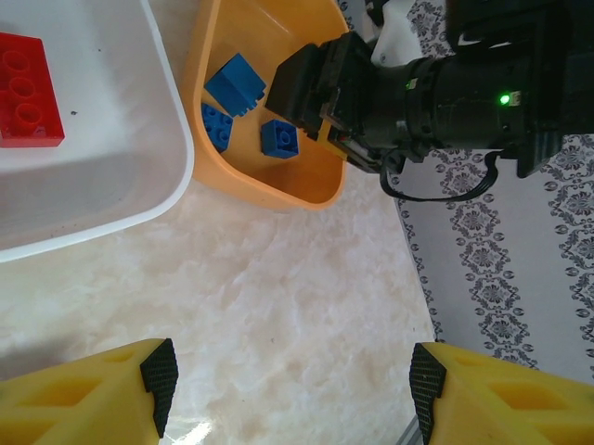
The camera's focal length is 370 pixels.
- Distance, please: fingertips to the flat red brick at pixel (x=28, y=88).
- Around 233 millimeters to the flat red brick at pixel (x=28, y=88).
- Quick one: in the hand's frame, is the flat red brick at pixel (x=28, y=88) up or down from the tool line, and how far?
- For the arm to point straight at the flat red brick at pixel (x=28, y=88), its up/down shift in the tool frame is 51 millimeters up.
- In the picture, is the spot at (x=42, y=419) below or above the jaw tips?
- The spot at (x=42, y=419) appears below the jaw tips in the picture.
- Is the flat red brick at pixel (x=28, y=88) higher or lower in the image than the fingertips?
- The flat red brick at pixel (x=28, y=88) is higher in the image.
